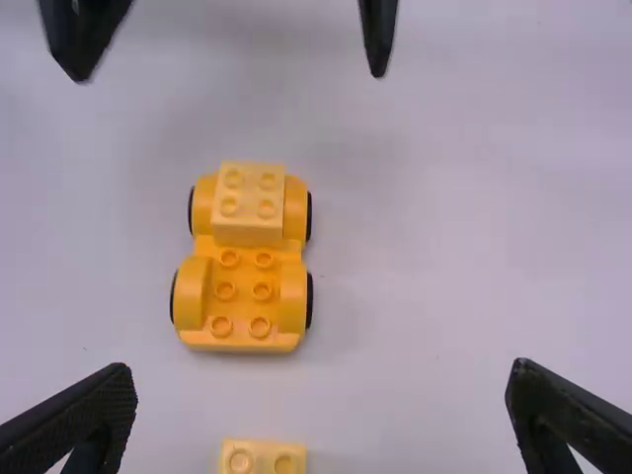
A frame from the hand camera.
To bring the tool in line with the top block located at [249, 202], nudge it left.
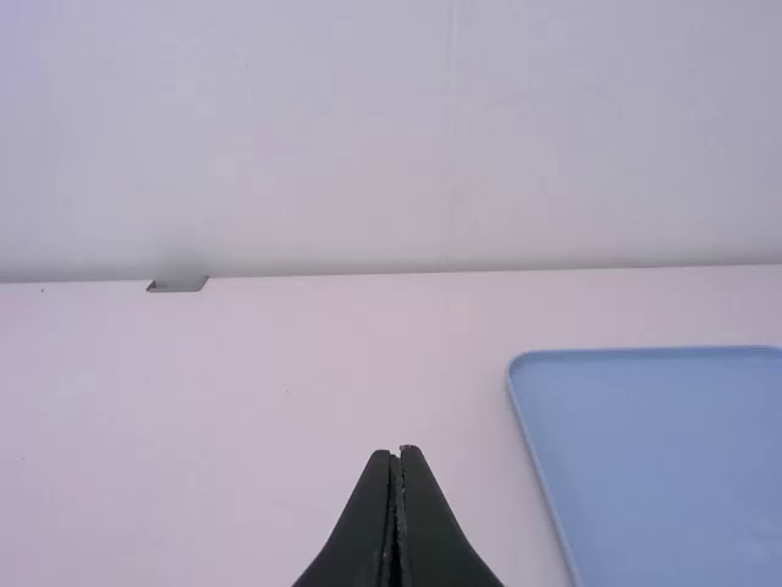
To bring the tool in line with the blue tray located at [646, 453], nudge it right.
